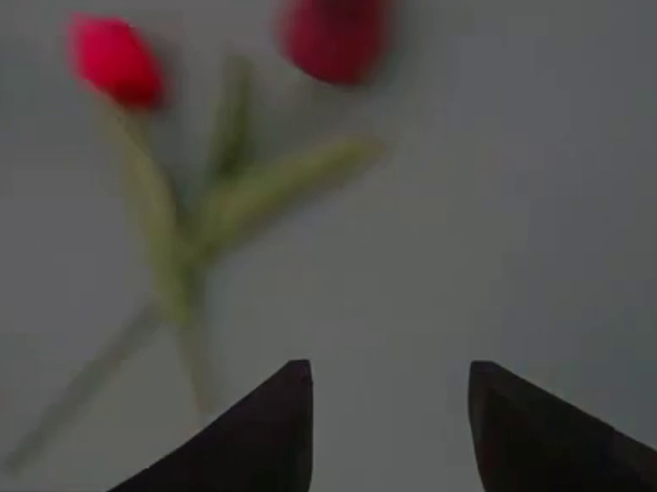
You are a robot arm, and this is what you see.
**Which way is the red tulip at (x=119, y=66) from the gripper, left or right?**
It's left for the red tulip at (x=119, y=66).

**please estimate depth for the red tulip at (x=119, y=66)
Report lengths in centimetres.**
The red tulip at (x=119, y=66) sits about 23.4cm away.

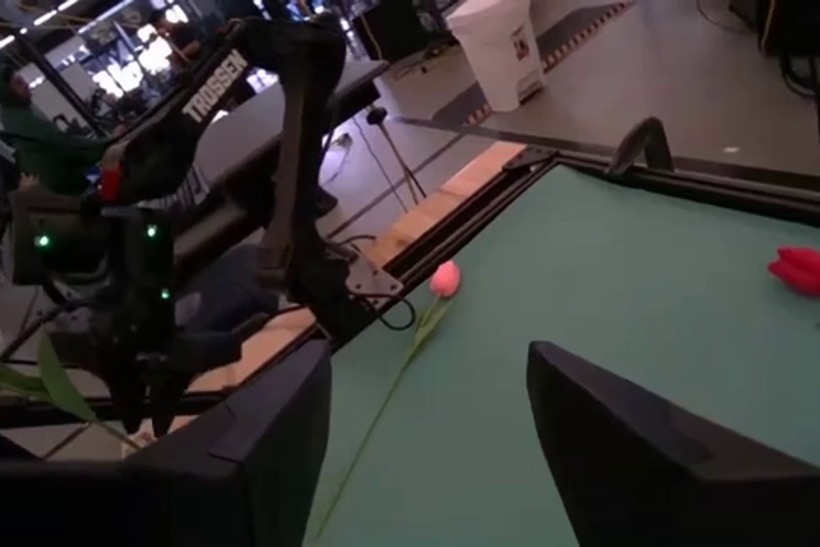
**Which way is the bright red tulip at (x=805, y=268) from the gripper, left or right?**
It's right for the bright red tulip at (x=805, y=268).

**please estimate depth for the bright red tulip at (x=805, y=268)
Report lengths in centimetres.**
The bright red tulip at (x=805, y=268) sits about 38.6cm away.

